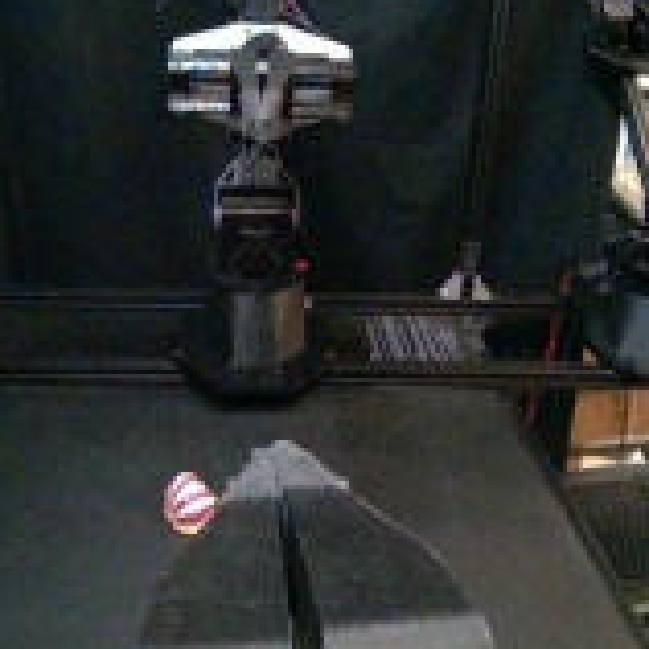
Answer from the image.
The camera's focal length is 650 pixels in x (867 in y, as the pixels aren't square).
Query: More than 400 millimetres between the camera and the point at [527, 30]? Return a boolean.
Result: True
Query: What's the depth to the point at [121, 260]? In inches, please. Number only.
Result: 42.4
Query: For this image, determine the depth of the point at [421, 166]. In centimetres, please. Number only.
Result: 108.1
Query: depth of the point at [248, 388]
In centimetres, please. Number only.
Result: 80.5
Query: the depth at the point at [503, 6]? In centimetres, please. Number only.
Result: 101.4
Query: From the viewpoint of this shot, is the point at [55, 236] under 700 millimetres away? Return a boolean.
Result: False
